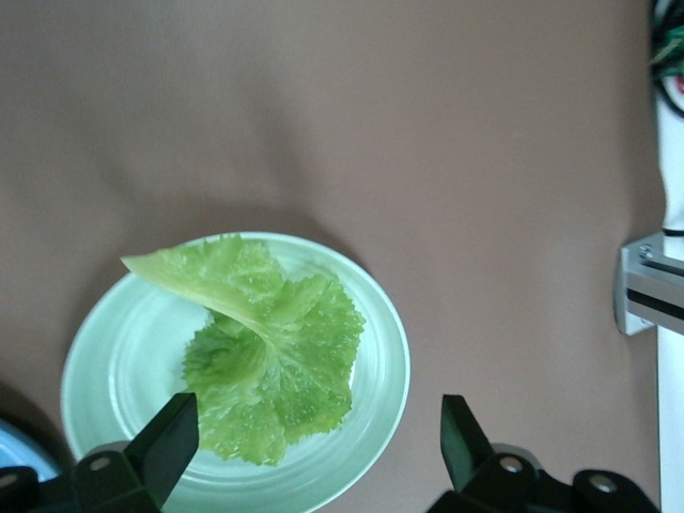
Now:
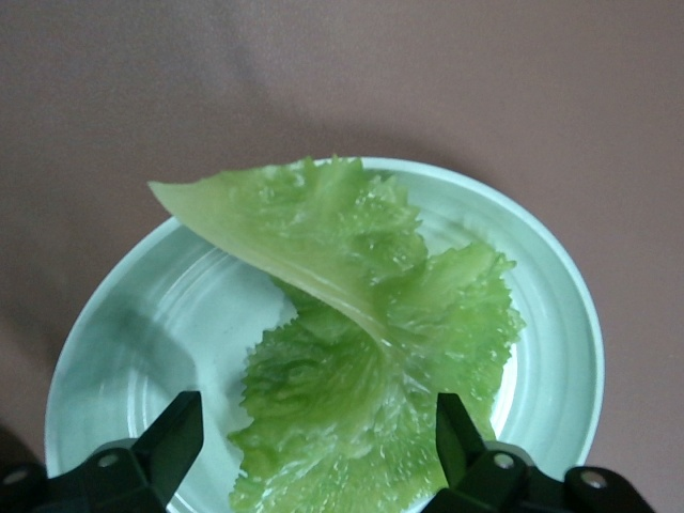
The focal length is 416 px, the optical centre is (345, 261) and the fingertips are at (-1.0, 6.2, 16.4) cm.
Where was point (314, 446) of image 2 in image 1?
[224, 397]
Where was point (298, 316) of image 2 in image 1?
[214, 322]
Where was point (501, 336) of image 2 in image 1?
[351, 328]
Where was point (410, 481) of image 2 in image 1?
[300, 426]
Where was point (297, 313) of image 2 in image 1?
[214, 320]
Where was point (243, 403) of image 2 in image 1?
[183, 377]
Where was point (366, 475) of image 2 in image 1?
[263, 418]
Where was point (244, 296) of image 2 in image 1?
[182, 311]
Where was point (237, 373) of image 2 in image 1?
[179, 358]
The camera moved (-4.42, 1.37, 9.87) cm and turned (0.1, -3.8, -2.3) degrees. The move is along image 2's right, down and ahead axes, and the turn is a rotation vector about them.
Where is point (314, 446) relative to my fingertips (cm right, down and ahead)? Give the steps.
In image 1: (224, 397)
Lens distortion: small
Corrected for the turn = (224, 397) rotated by (-0.1, 3.8, 2.3) degrees = (248, 391)
Shift in x = 248 - 314 = -66 px
Pixels from centre = 248 - 345 = -97 px
Depth = (focal length × move right - pixels from centre × move ahead) / shift = (416 × (-4.42) - (-97) × 9.87) / (-66) = (-1838.72 - (-957.39)) / (-66) = -881.33 / (-66) = 13.4 cm
Right of the camera = (x - centre x) × depth / focal length = (314 - 345) × 13.4 / 416 = -1.0 cm
Down from the camera = (y - centre y) × depth / focal length = (446 - 261) × 13.4 / 416 = 6.0 cm
Offset = (right, down, depth) - fingertips = (-1.0, 6.0, 13.4) - (-1.0, 6.2, 16.4) = (0.0, -0.2, -3.0) cm
Would the fingertips close on that exact spot? maybe
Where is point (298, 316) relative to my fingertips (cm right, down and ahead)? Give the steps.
In image 1: (214, 322)
Lens distortion: small
Corrected for the turn = (214, 322) rotated by (-0.1, 3.8, 2.3) degrees = (241, 317)
Shift in x = 241 - 298 = -57 px
Pixels from centre = 241 - 345 = -104 px
Depth = (focal length × move right - pixels from centre × move ahead) / shift = (416 × (-4.42) - (-104) × 9.87) / (-57) = (-1838.72 - (-1026.48)) / (-57) = -812.24 / (-57) = 14.2 cm
Right of the camera = (x - centre x) × depth / focal length = (298 - 345) × 14.2 / 416 = -1.6 cm
Down from the camera = (y - centre y) × depth / focal length = (316 - 261) × 14.2 / 416 = 1.9 cm
Offset = (right, down, depth) - fingertips = (-1.6, 1.9, 14.2) - (-1.0, 6.2, 16.4) = (-0.6, -4.3, -2.2) cm
Would the fingertips close on that exact spot? no
